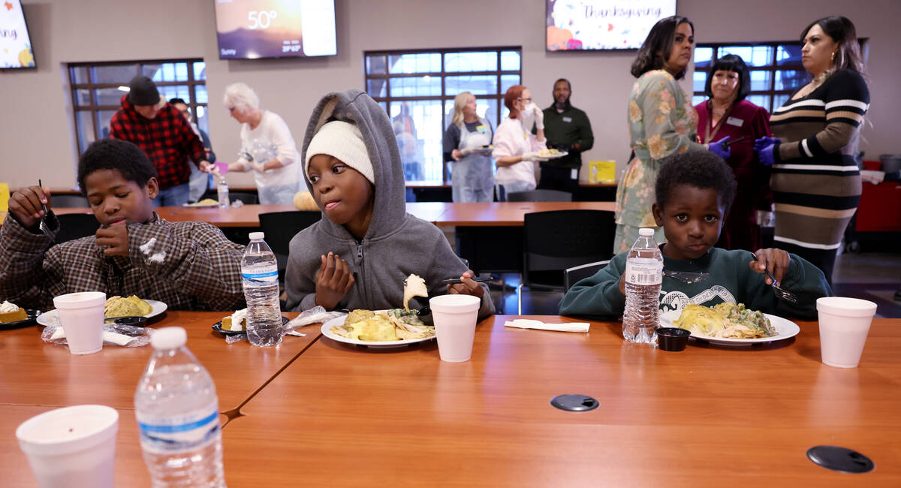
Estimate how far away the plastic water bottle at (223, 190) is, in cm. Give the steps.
Opposite edges: (220, 175), (225, 208)
Real size ≈ 26.6 cm
Size in the image = √((225 - 220)² + (208 - 175)²) = 33 px
Focal length ≈ 570 px
Distance from the camera = focal length · real size / size in the image = 570 · 26.6 / 33 = 459.5 cm
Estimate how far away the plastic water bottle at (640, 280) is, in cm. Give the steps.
Opposite edges: (648, 228), (637, 343)
Real size ≈ 27.5 cm
Size in the image = √((648 - 637)² + (343 - 228)²) = 116 px
Distance from the camera = focal length · real size / size in the image = 570 · 27.5 / 116 = 135.1 cm
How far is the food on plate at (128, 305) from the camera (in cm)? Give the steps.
Opposite edges: (104, 309), (152, 307)
Real size ≈ 13.6 cm
Size in the image = √((152 - 104)² + (309 - 307)²) = 48 px
Distance from the camera = focal length · real size / size in the image = 570 · 13.6 / 48 = 161.5 cm
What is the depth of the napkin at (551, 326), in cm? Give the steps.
Opposite edges: (504, 323), (589, 328)
Real size ≈ 21.9 cm
Size in the image = √((589 - 504)² + (328 - 323)²) = 85 px
Distance from the camera = focal length · real size / size in the image = 570 · 21.9 / 85 = 146.9 cm
